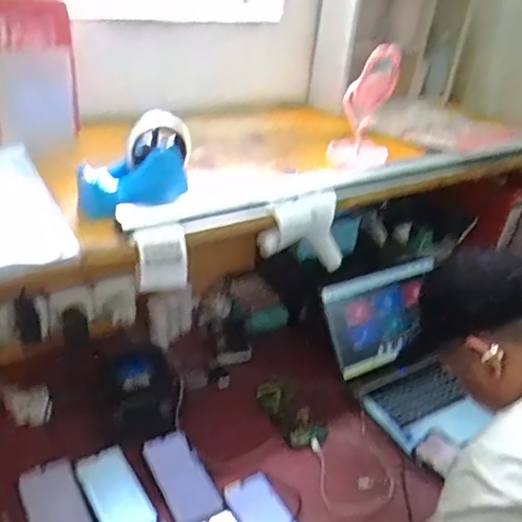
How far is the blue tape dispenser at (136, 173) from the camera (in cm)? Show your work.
Opposite edges: (76, 175), (187, 175)
Physical span ≈ 14.1 cm
Apparent span = 187 - 76 = 111 px
Focal length ≈ 560 px
Distance from the camera = focal length * physical span / apparent span = 560 * 14.1 / 111 = 71.1 cm
